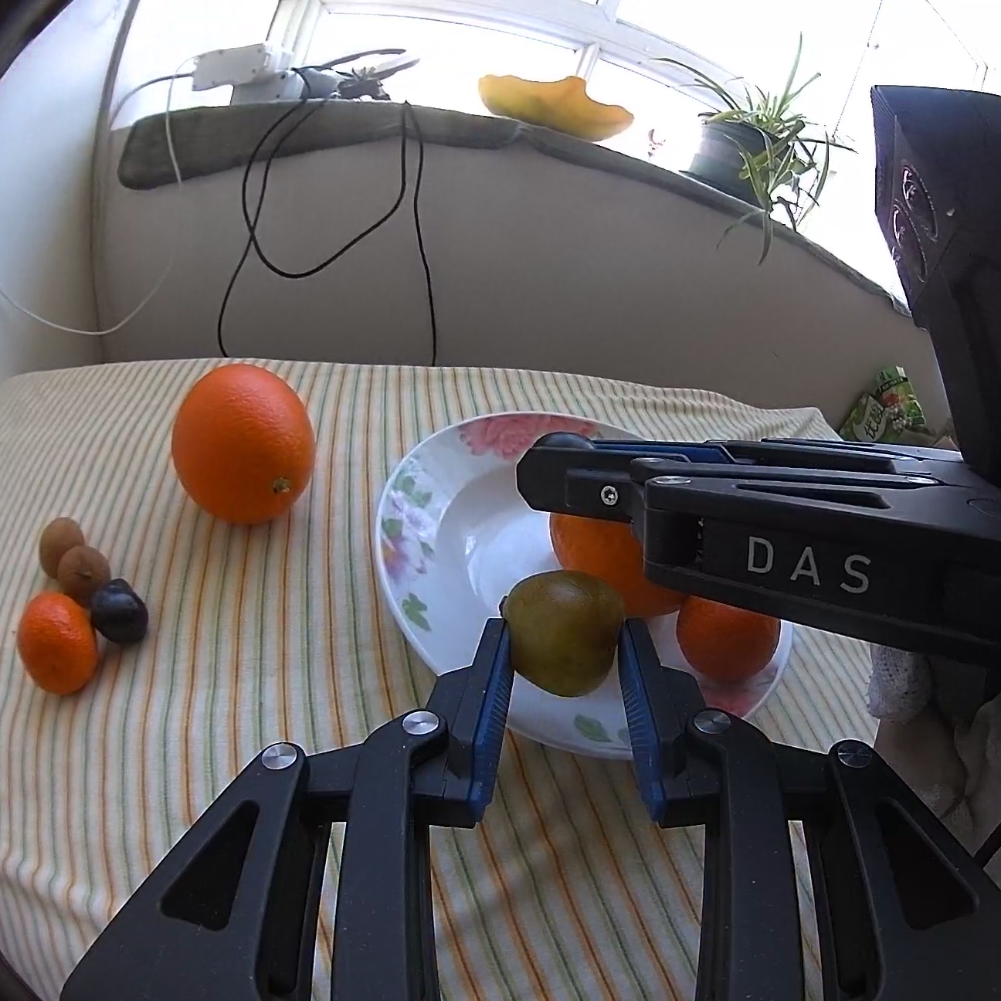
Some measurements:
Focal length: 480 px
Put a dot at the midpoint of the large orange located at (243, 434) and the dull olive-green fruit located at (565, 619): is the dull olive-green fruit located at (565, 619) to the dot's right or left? right
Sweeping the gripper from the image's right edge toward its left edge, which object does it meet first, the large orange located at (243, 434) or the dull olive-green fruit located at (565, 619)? the dull olive-green fruit
